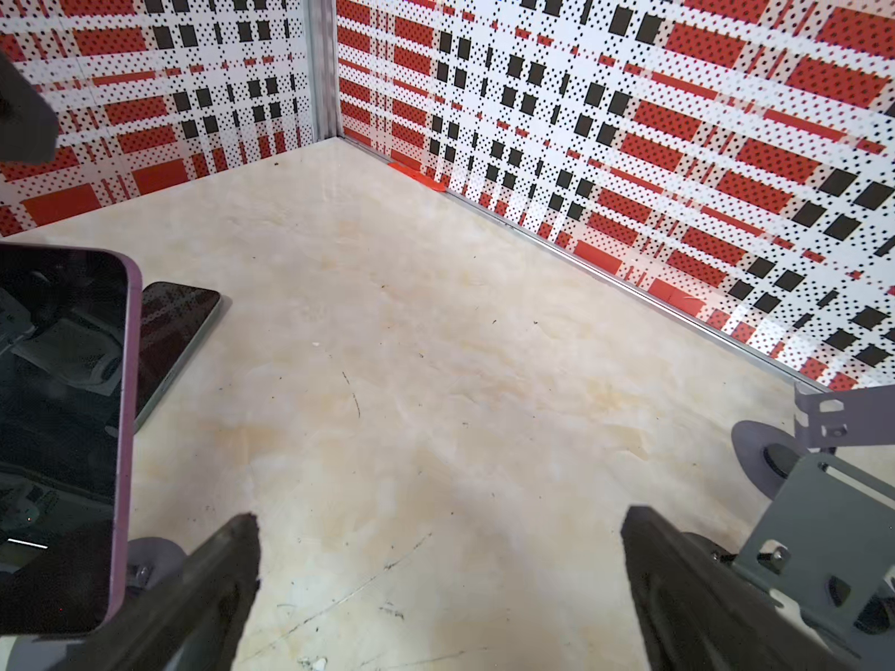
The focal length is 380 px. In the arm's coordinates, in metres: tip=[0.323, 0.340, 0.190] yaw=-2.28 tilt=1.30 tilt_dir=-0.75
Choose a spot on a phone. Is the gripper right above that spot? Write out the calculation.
Phone: pixel (28, 435)
Spot straight below the gripper: (393, 667)
Error right in the image ~ -0.158 m
Error up in the image ~ 0.050 m
Image right, in the arm's axes = (cos(yaw), sin(yaw)) = (cos(-2.28), sin(-2.28)) = (-0.651, -0.759)
Image up, in the arm's axes = (-sin(yaw), cos(yaw)) = (0.759, -0.651)
Move = error right * image right + error up * image up = -0.158 * (-0.651, -0.759) + 0.050 * (0.759, -0.651) = (0.141, 0.087) m
New position = tip + move = (0.323, 0.340) + (0.141, 0.087) = (0.464, 0.427) m
Distance to move = sqrt(0.141**2 + 0.087**2) = 0.166 m
Lined up (within 0.02 m)? 0.166 >= 0.02, so no
